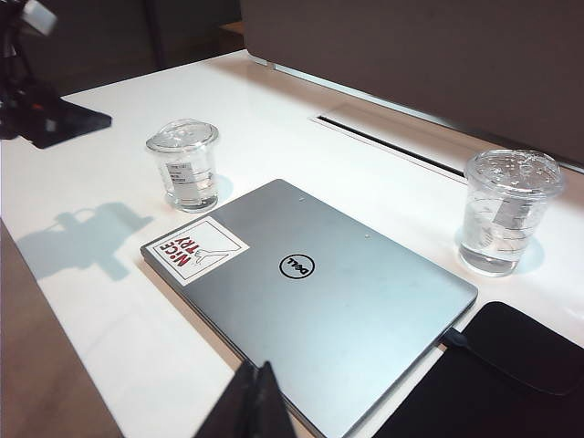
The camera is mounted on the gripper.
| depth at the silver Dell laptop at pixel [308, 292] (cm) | 44.0 |
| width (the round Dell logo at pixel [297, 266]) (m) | 0.039 |
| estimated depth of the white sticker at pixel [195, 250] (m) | 0.498 |
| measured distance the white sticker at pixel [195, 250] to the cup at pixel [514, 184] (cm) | 35.4 |
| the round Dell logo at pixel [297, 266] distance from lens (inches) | 18.5 |
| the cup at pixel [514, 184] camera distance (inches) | 16.1 |
